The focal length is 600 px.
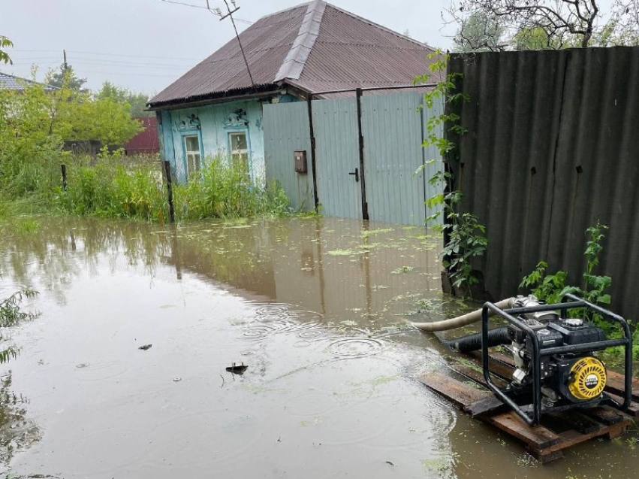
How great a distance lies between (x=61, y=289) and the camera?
7504 millimetres

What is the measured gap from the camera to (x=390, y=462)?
3283 millimetres

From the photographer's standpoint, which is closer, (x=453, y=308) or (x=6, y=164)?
(x=453, y=308)

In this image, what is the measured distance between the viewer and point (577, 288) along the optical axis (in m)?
4.76

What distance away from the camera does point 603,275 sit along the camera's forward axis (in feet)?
15.6

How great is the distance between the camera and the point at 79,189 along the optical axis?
47.6 feet

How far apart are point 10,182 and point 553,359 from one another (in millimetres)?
14689

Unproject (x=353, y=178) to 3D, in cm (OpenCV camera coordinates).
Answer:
(63, -113, 1112)

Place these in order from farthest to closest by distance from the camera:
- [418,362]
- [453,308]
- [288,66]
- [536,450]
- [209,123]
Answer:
[209,123] > [288,66] > [453,308] > [418,362] > [536,450]

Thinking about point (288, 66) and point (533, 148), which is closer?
point (533, 148)

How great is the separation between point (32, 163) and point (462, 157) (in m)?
13.7

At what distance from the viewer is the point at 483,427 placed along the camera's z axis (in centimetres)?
360

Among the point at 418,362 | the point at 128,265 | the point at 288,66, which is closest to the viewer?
the point at 418,362

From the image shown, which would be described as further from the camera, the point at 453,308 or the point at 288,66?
the point at 288,66

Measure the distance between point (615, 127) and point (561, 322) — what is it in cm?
197

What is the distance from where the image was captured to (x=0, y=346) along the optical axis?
5.43m

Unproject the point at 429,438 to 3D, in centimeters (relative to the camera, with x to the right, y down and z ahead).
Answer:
(64, 116, 351)

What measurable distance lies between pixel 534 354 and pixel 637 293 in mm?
1917

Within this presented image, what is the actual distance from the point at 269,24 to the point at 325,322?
571 inches

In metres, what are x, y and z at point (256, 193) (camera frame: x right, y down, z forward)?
(-1.34, -0.98, 12.78)

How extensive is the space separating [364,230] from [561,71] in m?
5.45

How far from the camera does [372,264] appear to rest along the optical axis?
25.5 ft

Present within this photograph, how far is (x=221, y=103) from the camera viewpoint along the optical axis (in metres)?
15.1
